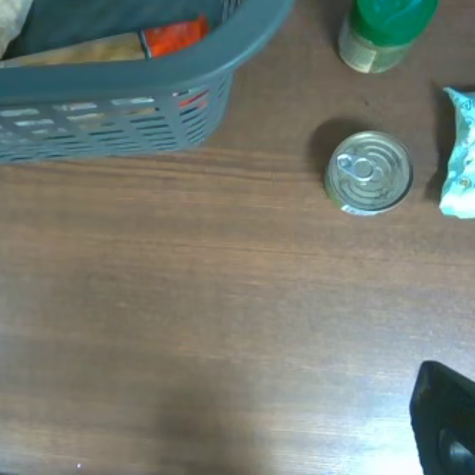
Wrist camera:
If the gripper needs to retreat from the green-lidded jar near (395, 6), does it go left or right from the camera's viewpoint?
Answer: left
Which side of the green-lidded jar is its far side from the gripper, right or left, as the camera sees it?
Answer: right
